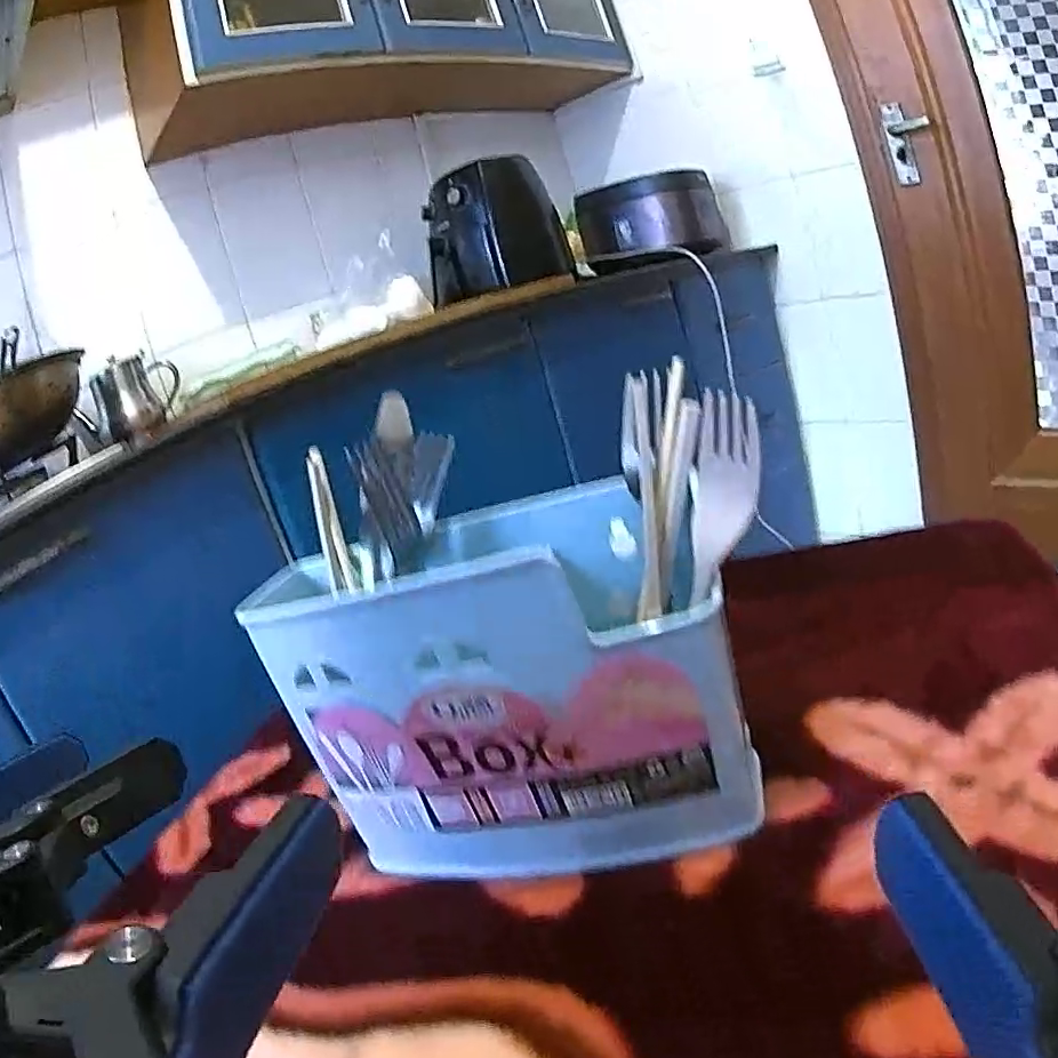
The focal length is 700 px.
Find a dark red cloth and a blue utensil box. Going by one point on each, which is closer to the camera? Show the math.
Dark red cloth: at (759, 991), depth ≈ 20.0 cm
Blue utensil box: at (491, 718), depth ≈ 25.4 cm
Depths: 20.0 < 25.4
Closer: dark red cloth
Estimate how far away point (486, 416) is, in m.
0.95
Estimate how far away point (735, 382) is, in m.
1.40
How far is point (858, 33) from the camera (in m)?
1.00
